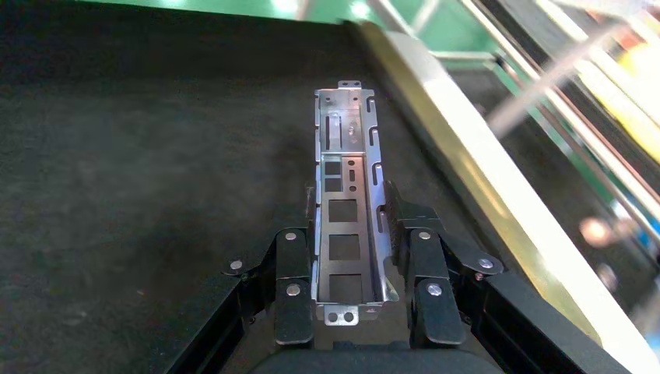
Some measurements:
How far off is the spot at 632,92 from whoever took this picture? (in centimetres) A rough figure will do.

71 cm

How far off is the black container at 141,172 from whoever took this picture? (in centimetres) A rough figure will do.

21 cm

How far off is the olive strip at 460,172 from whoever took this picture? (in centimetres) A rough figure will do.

36 cm

